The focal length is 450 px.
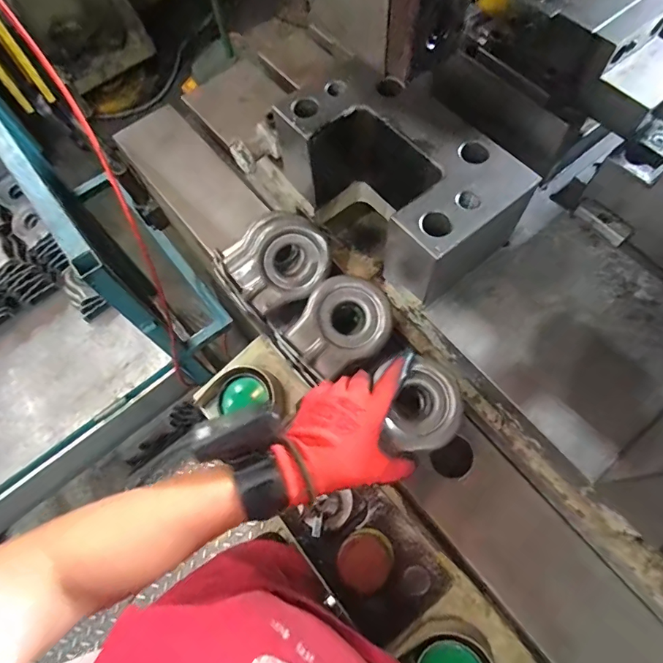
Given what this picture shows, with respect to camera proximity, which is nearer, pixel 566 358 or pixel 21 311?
pixel 566 358

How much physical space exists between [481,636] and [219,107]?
895mm

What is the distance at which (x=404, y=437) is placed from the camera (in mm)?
437

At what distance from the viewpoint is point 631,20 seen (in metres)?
0.407

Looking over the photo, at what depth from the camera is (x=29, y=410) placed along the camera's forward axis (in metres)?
0.990

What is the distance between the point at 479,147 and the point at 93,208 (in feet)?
3.585

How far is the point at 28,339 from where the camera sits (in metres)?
1.039

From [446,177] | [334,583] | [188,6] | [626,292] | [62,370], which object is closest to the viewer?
[446,177]

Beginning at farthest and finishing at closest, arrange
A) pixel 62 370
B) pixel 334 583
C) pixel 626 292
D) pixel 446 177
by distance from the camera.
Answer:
pixel 62 370 > pixel 334 583 > pixel 626 292 > pixel 446 177

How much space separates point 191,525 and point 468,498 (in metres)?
0.324

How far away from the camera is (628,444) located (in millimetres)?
400

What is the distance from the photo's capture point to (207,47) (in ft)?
7.362

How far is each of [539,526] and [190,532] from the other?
0.382m

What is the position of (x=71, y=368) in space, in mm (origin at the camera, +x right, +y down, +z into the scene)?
(-590, 84, 1021)

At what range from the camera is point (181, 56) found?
2.256 metres

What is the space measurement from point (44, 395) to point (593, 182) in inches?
43.51

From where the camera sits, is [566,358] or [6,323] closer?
[566,358]

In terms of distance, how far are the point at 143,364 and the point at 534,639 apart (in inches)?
34.61

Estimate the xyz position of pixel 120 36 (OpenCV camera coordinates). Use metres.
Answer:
(-1.017, -1.424, 2.161)

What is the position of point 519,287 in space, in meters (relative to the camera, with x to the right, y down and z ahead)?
(0.195, -0.045, 0.460)

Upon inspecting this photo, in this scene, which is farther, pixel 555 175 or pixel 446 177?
pixel 555 175

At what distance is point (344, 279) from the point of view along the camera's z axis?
0.502m

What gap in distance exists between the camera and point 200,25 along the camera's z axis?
2.171m
